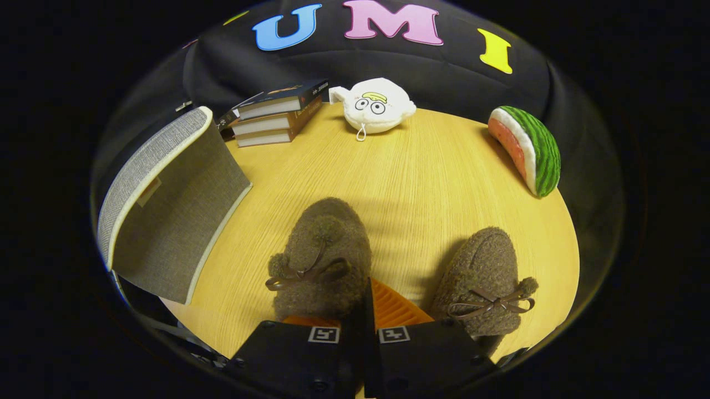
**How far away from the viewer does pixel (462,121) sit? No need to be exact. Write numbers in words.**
Forty-five centimetres

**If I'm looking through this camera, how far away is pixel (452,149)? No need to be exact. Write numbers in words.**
Thirty-three centimetres

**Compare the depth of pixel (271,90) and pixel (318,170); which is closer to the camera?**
Pixel (318,170)

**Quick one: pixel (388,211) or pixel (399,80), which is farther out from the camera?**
Pixel (399,80)

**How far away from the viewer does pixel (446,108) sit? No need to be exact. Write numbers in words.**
Fifty-five centimetres

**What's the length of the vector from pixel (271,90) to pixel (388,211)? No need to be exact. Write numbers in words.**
Forty-nine centimetres

